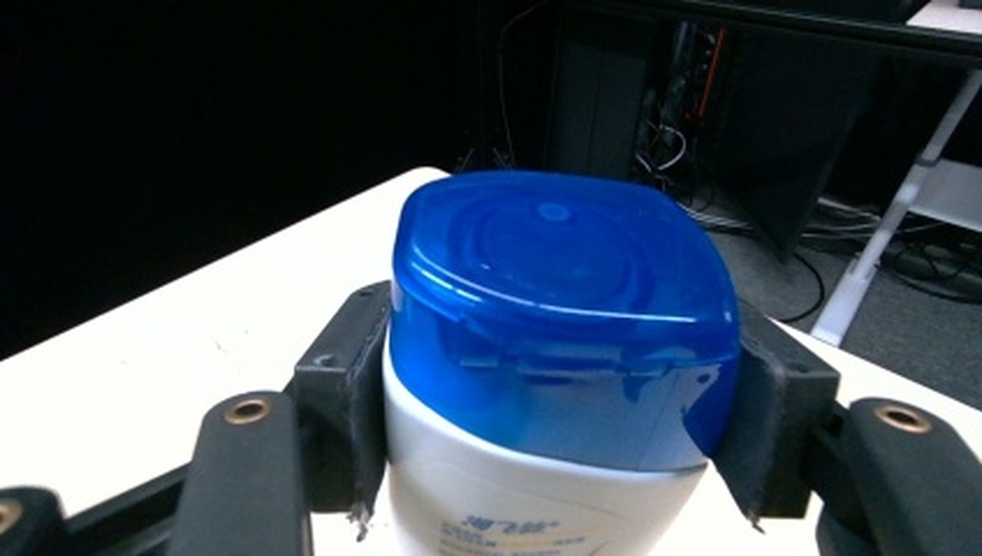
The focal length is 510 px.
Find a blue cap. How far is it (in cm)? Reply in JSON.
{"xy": [563, 341], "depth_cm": 6.3}
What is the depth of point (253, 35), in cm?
87.9
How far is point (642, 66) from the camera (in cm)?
120.5
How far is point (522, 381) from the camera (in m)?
0.064
